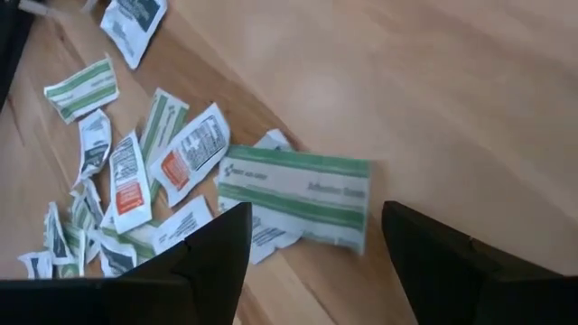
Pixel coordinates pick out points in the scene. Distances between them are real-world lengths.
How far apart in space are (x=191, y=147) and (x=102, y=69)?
0.116 m

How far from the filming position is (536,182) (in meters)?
0.088

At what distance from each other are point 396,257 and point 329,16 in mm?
100

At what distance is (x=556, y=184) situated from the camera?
0.281 ft

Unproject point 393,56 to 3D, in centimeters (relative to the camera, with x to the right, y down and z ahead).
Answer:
(3.8, -4.0, 11.1)

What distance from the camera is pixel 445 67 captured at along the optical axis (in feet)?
0.333

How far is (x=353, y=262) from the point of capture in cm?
11.7

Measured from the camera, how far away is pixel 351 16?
0.119 metres

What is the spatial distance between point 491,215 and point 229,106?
12.3 centimetres

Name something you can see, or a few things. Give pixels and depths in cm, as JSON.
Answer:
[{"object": "green-and-white strip", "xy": [298, 204], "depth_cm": 12.7}]

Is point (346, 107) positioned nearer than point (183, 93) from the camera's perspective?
Yes

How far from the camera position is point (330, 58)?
124mm

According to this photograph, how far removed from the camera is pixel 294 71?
0.133 meters

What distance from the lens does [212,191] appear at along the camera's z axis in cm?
15.7

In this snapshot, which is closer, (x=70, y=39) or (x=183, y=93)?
(x=183, y=93)

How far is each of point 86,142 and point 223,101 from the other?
143 millimetres

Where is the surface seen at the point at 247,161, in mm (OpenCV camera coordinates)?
(-23, -1, 144)
